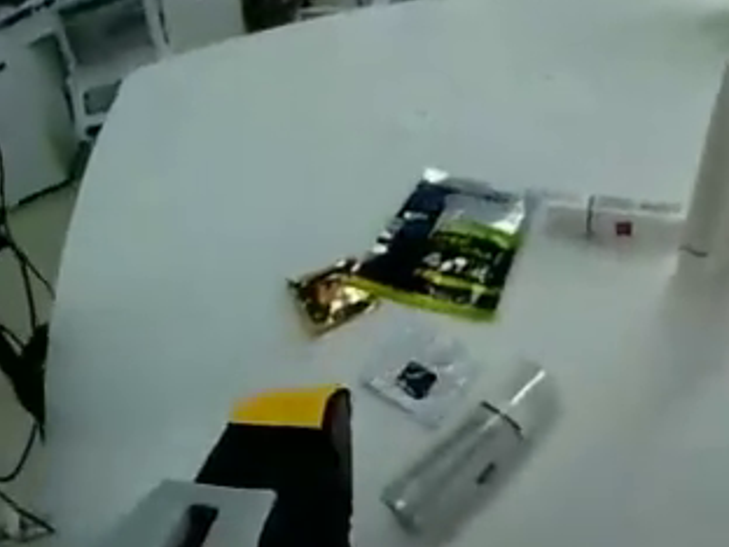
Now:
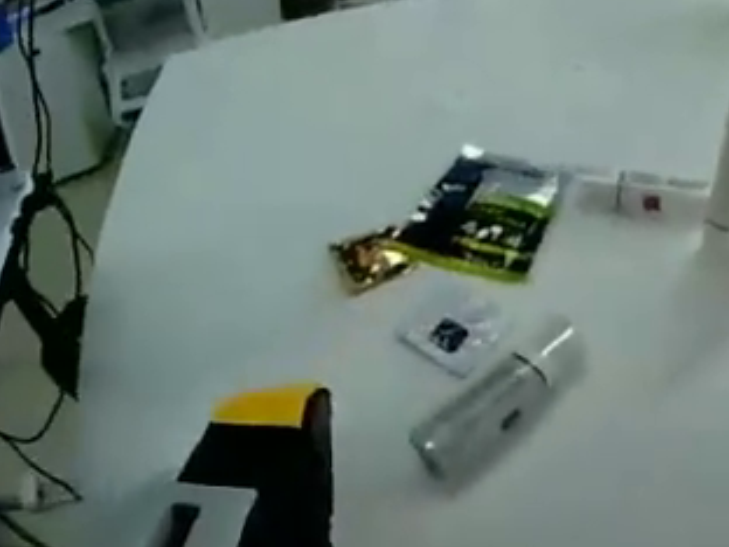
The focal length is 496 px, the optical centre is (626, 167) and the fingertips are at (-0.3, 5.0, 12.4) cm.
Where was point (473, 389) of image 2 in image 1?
[444, 442]
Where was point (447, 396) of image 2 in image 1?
[418, 449]
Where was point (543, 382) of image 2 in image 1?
[516, 432]
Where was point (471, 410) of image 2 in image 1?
[443, 465]
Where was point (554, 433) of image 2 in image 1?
[532, 483]
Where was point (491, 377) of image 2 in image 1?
[462, 429]
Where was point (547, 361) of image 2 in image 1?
[519, 408]
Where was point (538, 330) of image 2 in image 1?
[508, 375]
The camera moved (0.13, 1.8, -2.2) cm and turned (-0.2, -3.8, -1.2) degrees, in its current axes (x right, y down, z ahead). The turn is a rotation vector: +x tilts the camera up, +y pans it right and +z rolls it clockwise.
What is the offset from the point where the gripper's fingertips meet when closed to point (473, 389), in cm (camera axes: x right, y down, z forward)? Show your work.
In image 1: (444, 442)
Lens distortion: too large to triangulate
Depth by eye ≈ 24.5 cm
Right of the camera ≈ -8.5 cm
Down from the camera ≈ 12.3 cm
Offset = (right, down, depth) - fingertips = (-8.5, 12.3, 24.5) - (-0.3, 5.0, 12.4) = (-8.2, 7.3, 12.1) cm
Between the fingers? no
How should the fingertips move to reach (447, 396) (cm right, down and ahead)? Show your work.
In image 1: (418, 449)
Lens distortion: too large to triangulate
Depth by eye ≈ 26.5 cm
Right of the camera ≈ -10.9 cm
Down from the camera ≈ 14.0 cm
Offset = (right, down, depth) - fingertips = (-10.9, 14.0, 26.5) - (-0.3, 5.0, 12.4) = (-10.6, 9.0, 14.1) cm
Between the fingers? no
